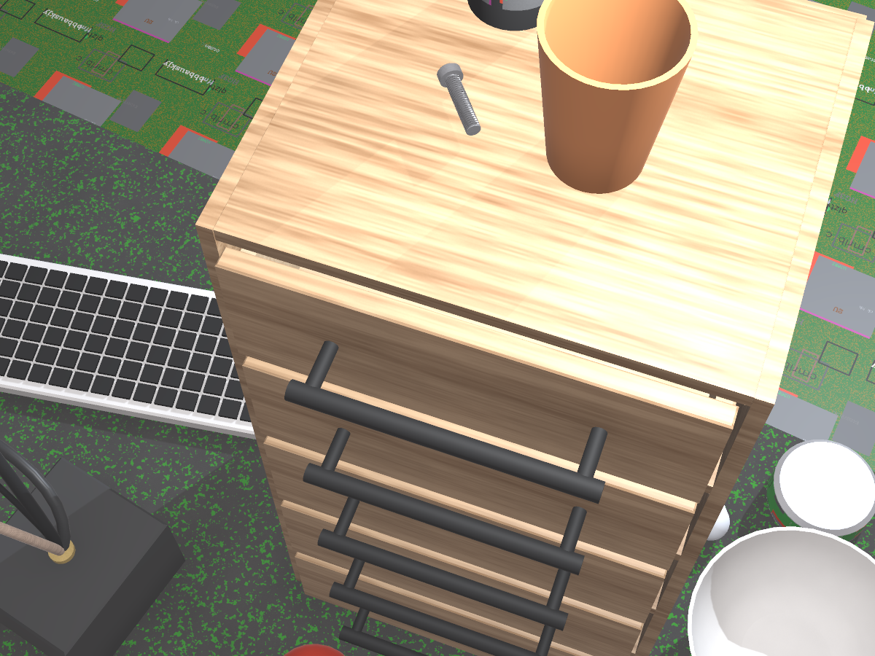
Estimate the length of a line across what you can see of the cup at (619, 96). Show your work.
Real span ≈ 5.8 cm
Endpoints: (542, 96), (674, 96)
Apparent span = 674 - 542 = 132 px
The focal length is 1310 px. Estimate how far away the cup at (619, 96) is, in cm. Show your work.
Depth = focal length · real span / apparent span = 1310 · 5.8 / 132 = 57.6 cm
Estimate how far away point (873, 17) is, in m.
2.361
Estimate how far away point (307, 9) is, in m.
2.370
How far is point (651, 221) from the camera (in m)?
0.622
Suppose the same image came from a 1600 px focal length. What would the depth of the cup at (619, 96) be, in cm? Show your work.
Depth = focal length · real span / apparent span = 1600 · 5.8 / 132 = 70.3 cm
